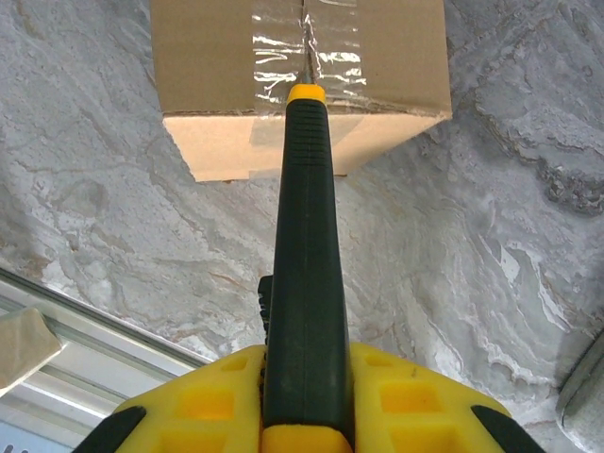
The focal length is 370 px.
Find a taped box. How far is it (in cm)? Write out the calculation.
Pixel: (229, 56)
Edge pixels: (158, 91), (447, 79)
Size in pixels = √((447 − 158)² + (91 − 79)²) = 289 px
Real size ≈ 12.5 cm
Depth = focal length × real size / size in pixels = 370 × 12.5 / 289 = 16.0 cm
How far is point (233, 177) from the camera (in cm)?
29.7
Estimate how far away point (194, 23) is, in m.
0.146
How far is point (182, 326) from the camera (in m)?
0.301
